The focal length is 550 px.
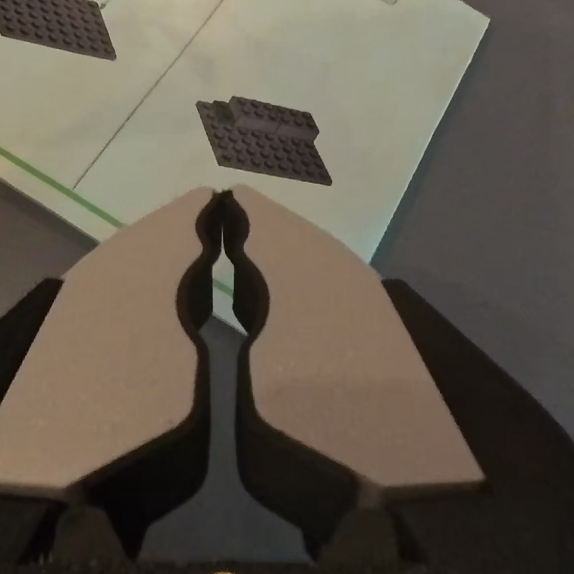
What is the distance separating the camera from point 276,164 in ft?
0.640

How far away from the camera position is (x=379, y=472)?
2.75 inches

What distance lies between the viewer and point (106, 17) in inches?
7.49

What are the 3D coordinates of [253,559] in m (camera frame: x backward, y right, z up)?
(-0.165, -0.012, -0.076)

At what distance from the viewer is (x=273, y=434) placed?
0.072 m

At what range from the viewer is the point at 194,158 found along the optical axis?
0.187 meters

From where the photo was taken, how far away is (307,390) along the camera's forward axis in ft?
0.257

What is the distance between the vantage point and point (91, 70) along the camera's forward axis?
18.4 cm

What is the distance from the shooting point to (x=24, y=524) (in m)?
0.060

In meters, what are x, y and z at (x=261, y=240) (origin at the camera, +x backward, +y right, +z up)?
(-0.106, -0.006, 0.010)

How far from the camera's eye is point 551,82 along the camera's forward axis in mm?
241
